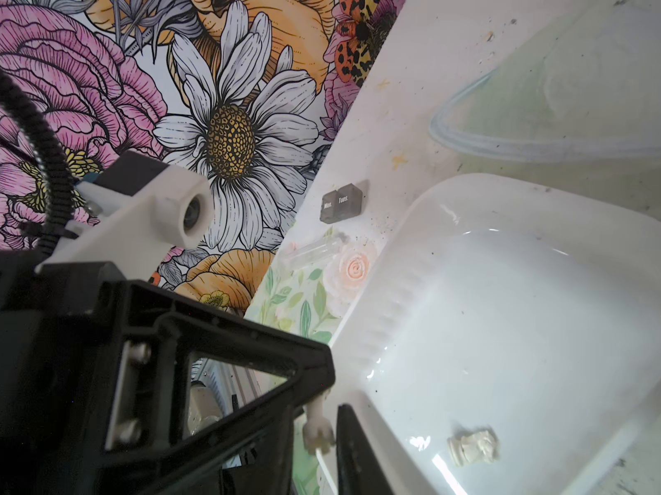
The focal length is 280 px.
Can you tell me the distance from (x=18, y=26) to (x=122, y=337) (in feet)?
1.37

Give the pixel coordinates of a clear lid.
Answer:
[568, 128]

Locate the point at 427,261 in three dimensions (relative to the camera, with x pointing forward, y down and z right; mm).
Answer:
(266, 14, 90)

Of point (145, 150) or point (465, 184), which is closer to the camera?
point (465, 184)

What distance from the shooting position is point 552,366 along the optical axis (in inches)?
7.52

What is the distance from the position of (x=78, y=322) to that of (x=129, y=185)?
77 mm

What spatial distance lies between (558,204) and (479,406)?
144mm

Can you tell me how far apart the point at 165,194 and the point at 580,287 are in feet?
0.85

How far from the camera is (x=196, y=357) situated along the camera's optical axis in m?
0.11

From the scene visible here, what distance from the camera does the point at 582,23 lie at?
0.828 feet

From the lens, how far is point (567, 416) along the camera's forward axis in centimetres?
17.8

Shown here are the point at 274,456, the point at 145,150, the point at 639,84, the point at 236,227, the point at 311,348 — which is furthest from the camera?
the point at 236,227

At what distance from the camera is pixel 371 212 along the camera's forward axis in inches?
13.97

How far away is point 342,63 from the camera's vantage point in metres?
0.49

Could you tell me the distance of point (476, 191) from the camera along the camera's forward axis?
214 mm

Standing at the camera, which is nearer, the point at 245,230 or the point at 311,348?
the point at 311,348

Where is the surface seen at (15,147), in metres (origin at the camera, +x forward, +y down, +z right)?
(0.318, -0.114, -0.381)

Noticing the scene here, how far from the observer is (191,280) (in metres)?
0.50
